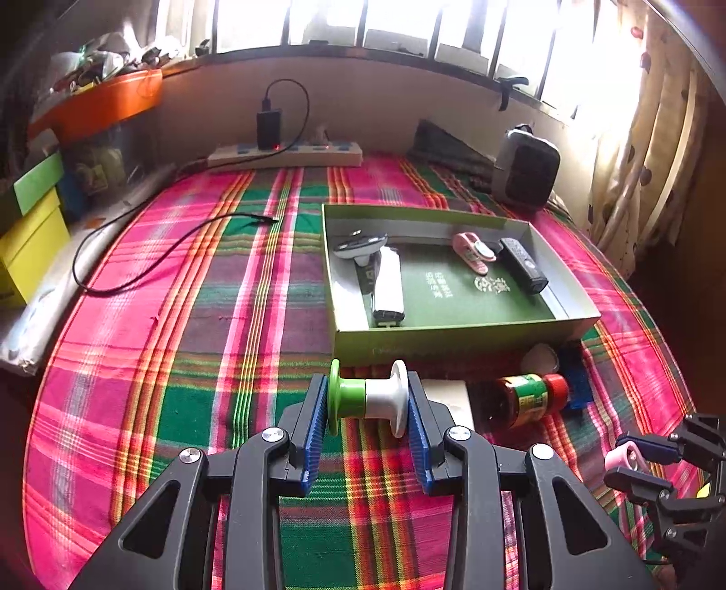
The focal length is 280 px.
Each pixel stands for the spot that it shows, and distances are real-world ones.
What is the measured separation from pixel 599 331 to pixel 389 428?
26.0 centimetres

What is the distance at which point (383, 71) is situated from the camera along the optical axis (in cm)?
38.1

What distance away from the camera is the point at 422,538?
105mm

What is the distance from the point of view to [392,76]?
389 mm

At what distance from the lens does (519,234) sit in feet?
0.96

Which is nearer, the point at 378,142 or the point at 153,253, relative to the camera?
the point at 153,253

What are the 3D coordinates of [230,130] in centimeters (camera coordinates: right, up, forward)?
(-25.5, 34.4, 41.8)

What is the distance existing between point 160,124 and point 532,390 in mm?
685

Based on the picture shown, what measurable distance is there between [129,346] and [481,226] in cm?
34.8

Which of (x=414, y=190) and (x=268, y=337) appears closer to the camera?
(x=268, y=337)

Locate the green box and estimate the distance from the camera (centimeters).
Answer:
[454,338], 16.2 centimeters

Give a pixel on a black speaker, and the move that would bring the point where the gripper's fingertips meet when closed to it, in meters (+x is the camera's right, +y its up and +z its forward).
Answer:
[526, 170], offset (0.263, 0.255, 0.221)

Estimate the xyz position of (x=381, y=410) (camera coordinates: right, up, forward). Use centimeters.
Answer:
(0.8, -4.0, 10.6)

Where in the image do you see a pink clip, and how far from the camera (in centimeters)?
(472, 250), 24.8 centimeters

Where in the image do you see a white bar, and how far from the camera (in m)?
[388,286], 0.208 m

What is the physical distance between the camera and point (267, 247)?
243 mm

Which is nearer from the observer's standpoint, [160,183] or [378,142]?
[160,183]

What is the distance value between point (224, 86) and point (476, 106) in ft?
1.64

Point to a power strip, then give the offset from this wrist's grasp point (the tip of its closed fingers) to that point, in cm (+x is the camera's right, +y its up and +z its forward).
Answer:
(286, 157), offset (-11.9, 27.4, 25.4)

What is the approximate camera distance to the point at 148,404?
0.13m

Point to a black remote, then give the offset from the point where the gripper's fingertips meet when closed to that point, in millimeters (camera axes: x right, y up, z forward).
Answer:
(522, 266), offset (155, 76, 106)

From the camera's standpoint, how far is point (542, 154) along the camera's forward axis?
32.9cm

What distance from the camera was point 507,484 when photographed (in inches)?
2.46
